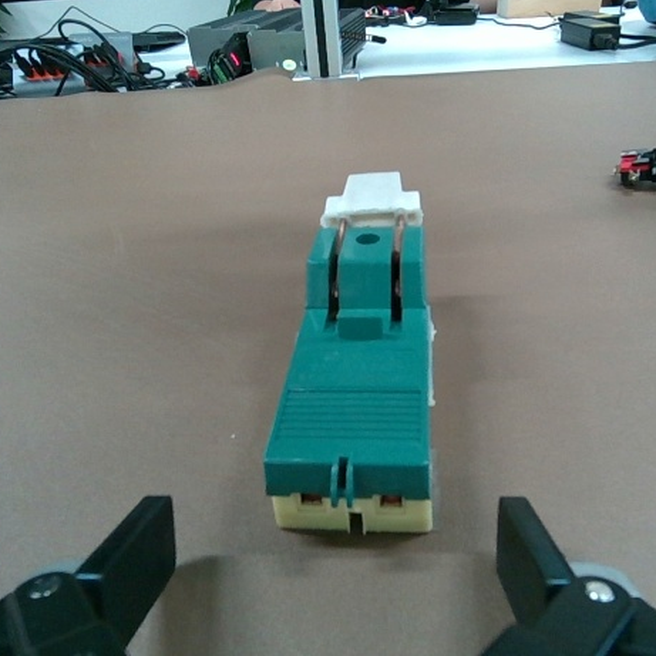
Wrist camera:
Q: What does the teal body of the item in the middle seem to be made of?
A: Hard plastic
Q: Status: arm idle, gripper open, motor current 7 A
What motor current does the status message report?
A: The status message reports a motor current of 7 A.
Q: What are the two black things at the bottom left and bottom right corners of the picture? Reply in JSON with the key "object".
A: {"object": "gripper fingers"}
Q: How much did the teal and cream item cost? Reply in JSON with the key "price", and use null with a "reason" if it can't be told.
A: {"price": null, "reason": "The photo doesn't show what the item cost."}
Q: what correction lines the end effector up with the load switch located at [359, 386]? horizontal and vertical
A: Right by 0.7 centimetres, up by 4.4 centimetres
